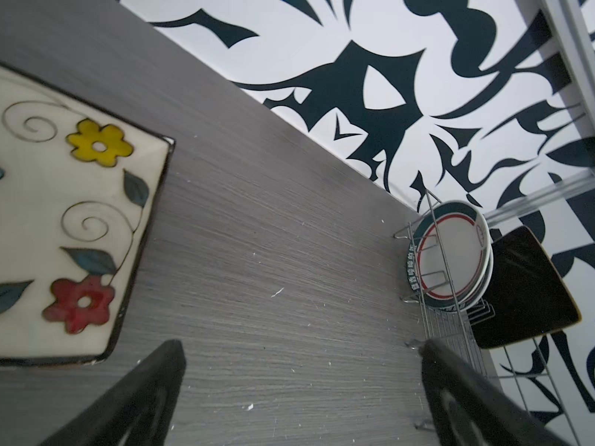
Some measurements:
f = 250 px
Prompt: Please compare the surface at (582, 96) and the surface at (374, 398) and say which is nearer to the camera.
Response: surface at (374, 398)

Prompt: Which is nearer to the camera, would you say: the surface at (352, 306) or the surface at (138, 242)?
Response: surface at (138, 242)

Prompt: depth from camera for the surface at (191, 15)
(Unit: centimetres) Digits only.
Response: 40.1

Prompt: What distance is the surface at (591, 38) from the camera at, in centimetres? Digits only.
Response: 40.9

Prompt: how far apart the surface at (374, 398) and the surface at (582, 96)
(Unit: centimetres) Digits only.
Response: 64.3

